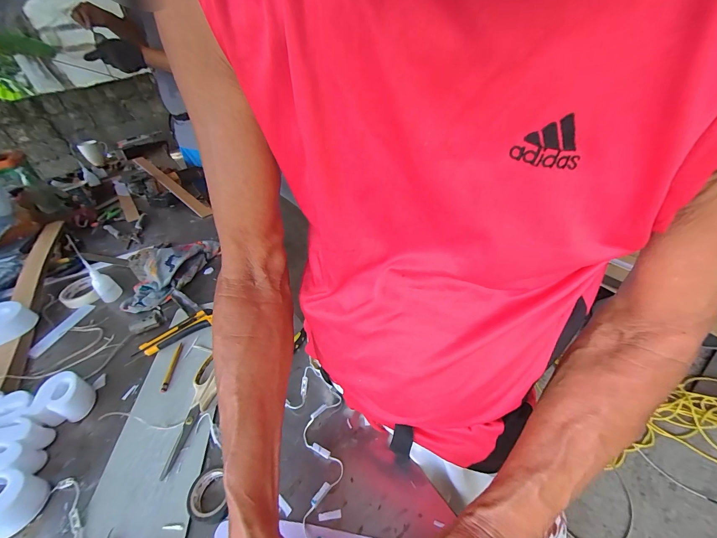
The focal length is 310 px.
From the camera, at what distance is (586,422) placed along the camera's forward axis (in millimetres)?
260

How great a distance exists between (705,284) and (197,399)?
57.4 cm

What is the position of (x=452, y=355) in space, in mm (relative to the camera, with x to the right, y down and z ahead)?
(78, 72, 256)

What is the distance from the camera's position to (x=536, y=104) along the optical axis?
0.460 feet

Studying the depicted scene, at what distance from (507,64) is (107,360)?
2.437 ft

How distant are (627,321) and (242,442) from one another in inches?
13.82

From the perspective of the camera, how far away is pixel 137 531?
1.164ft

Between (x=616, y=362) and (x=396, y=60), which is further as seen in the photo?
(x=616, y=362)

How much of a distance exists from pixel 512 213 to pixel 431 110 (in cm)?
7.5

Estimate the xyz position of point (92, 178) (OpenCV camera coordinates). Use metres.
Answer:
(-1.208, -0.412, 1.390)

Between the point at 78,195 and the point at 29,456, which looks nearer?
the point at 29,456

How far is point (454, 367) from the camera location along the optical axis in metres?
0.259

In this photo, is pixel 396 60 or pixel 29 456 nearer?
pixel 396 60

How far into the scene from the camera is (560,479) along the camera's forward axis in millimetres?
255

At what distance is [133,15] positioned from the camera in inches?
53.22

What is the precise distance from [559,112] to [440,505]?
15.31 inches

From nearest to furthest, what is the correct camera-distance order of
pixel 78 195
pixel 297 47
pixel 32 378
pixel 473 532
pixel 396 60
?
1. pixel 396 60
2. pixel 297 47
3. pixel 473 532
4. pixel 32 378
5. pixel 78 195

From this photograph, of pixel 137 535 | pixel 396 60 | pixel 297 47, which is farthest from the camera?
pixel 137 535

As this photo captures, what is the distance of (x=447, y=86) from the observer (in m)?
0.146

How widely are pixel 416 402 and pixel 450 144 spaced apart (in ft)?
0.711

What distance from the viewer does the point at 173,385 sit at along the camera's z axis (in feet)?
1.677

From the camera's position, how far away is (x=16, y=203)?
1036 mm

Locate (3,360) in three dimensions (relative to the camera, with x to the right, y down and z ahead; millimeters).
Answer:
(-677, 176, 584)
